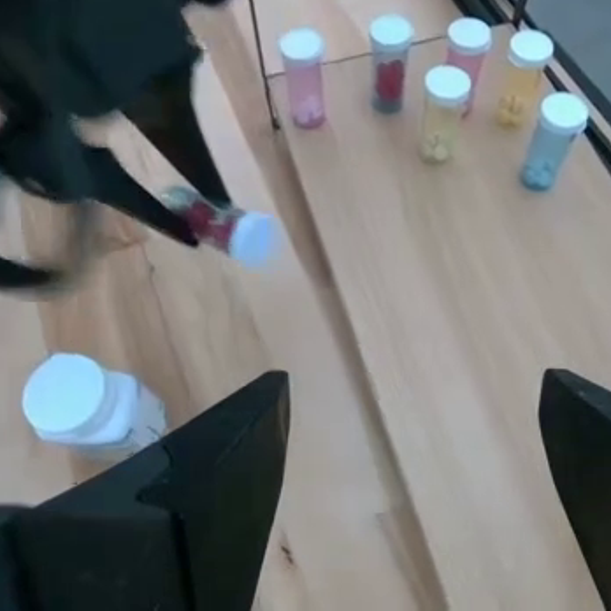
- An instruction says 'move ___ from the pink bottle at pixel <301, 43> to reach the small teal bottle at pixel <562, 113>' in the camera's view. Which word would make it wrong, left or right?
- left
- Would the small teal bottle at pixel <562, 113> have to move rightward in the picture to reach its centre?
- no
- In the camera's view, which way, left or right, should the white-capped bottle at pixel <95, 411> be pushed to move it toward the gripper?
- right
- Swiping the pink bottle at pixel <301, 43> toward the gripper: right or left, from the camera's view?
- right
